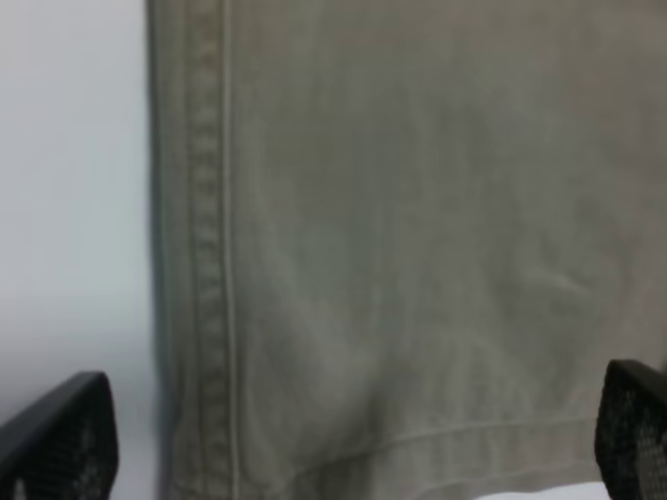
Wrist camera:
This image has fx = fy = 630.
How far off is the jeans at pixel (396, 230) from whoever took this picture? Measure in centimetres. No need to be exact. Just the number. 16
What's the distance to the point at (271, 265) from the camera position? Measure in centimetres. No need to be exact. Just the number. 15
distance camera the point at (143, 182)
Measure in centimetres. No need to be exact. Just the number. 14
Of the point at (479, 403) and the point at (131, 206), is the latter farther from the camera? no
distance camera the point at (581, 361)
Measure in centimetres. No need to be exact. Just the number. 20
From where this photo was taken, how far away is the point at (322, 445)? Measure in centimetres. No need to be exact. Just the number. 16
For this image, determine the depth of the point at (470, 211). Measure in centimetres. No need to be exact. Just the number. 17
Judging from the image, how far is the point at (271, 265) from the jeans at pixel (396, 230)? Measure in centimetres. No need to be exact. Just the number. 3
